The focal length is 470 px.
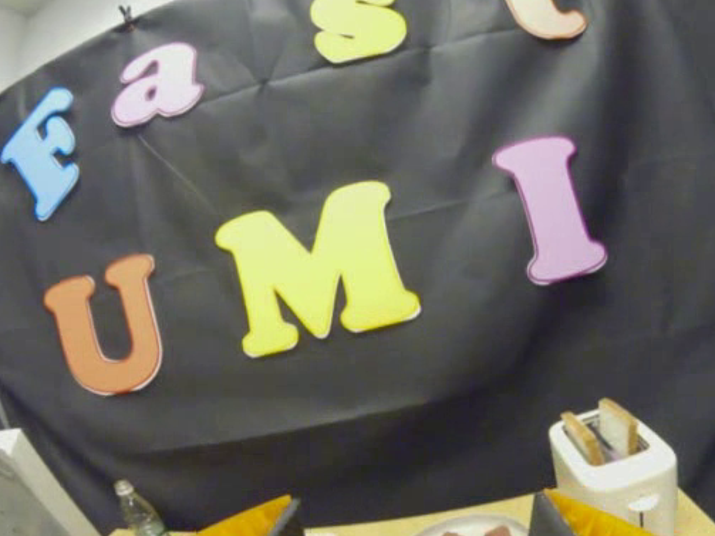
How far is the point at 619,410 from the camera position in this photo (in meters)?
0.497

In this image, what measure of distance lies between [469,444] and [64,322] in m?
0.905

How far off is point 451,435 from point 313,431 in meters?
0.267

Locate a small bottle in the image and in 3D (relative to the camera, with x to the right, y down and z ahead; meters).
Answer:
(142, 513), at (-0.373, 0.439, 0.591)

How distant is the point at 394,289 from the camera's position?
845mm

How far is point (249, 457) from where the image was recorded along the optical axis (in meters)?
0.843

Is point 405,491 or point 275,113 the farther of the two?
point 275,113

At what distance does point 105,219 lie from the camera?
890 millimetres

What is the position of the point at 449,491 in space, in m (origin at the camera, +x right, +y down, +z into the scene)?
(0.175, 0.495, 0.786)

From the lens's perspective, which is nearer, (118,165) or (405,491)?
(405,491)

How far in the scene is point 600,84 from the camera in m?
0.780

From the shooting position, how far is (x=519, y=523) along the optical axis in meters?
0.526

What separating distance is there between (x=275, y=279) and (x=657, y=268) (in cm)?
74.9

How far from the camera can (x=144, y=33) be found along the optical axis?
921mm

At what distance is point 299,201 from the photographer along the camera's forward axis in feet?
2.922

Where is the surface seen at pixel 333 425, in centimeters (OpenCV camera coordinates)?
(-5.1, 33.8, 82.2)

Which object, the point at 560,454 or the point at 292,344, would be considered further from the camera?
the point at 292,344

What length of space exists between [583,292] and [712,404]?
406 millimetres

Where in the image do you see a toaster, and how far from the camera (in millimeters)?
[614,474], 395 millimeters
